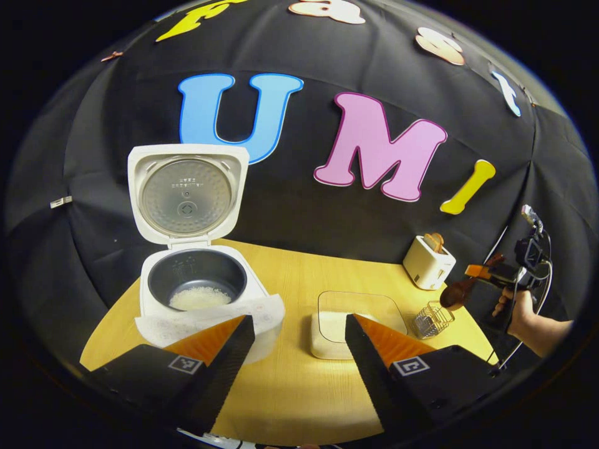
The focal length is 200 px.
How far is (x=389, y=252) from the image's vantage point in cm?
73.1

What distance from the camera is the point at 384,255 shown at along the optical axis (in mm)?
749

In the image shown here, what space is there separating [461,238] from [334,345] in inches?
30.16

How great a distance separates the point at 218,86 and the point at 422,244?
0.894 m

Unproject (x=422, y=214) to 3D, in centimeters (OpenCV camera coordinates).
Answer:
(43.2, -4.4, 60.9)

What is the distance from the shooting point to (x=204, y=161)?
0.328m

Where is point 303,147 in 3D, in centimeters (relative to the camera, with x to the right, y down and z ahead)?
(1.0, -22.7, 48.4)

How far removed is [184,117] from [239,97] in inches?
6.50

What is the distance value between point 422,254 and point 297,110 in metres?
0.700

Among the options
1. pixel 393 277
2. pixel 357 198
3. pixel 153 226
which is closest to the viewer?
pixel 153 226

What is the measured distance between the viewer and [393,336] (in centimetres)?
9.6

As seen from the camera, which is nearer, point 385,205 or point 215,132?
point 215,132

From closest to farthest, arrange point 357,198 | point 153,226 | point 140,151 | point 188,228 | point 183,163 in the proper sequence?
point 140,151
point 183,163
point 153,226
point 188,228
point 357,198

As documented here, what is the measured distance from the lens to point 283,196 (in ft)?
1.898

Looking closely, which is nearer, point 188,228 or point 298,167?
point 188,228

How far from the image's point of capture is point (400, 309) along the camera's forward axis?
53.4 centimetres

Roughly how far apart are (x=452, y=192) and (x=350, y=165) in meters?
0.401

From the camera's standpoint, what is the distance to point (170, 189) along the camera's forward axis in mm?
325

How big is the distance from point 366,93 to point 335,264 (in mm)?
649

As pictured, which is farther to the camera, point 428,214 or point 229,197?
point 428,214

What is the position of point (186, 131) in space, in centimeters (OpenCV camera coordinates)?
(-30.9, -29.2, 43.1)

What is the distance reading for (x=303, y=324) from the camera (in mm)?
435

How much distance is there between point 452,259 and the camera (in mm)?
607
